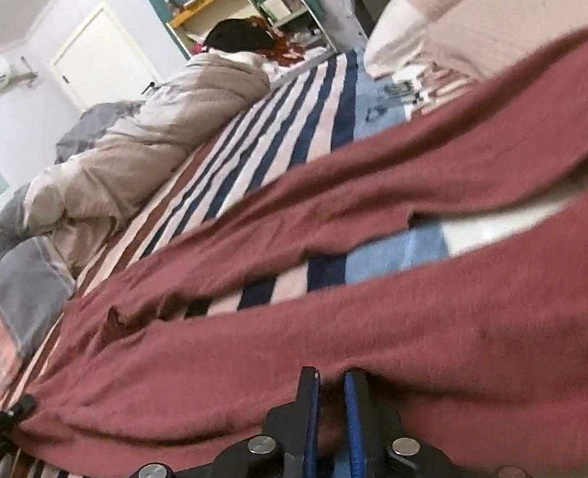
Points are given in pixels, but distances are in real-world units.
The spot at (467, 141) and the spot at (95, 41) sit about 356 cm from each other.
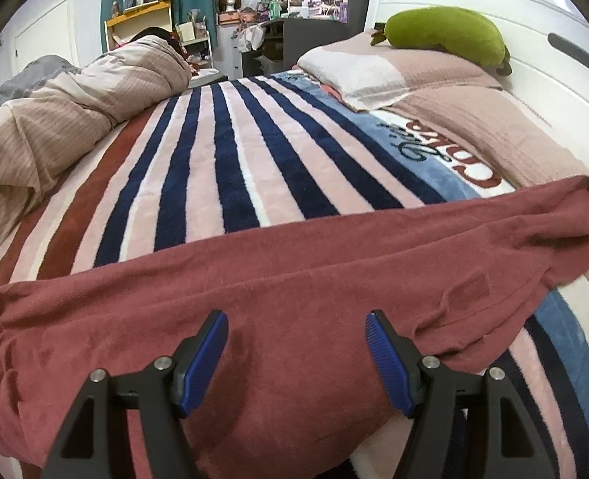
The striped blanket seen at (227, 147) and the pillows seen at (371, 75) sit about 36 cm from each other.
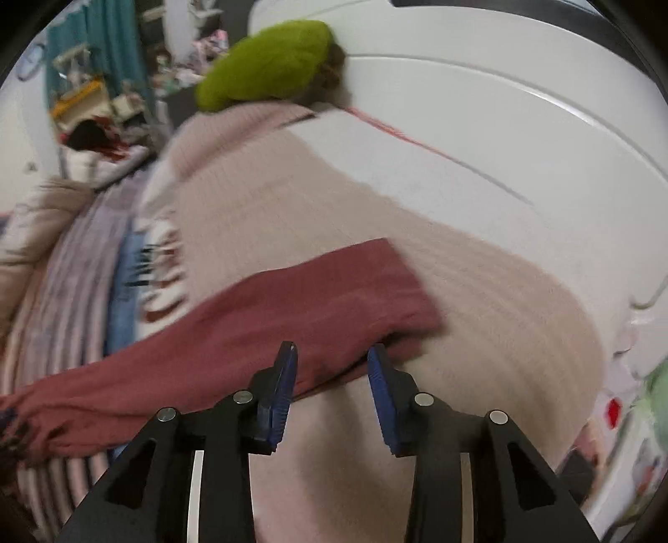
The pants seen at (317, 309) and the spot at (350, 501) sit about 13 cm from each other.
